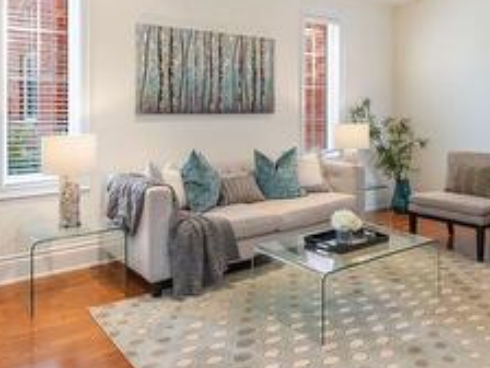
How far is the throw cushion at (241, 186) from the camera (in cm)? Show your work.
Endpoints: (219, 198), (265, 198)
Physical span ≈ 39.3 cm
Span in the image = 265 - 219 = 46 px
Focal length ≈ 490 px
Distance = focal length · physical span / span in the image = 490 · 39.3 / 46 = 418.6 cm
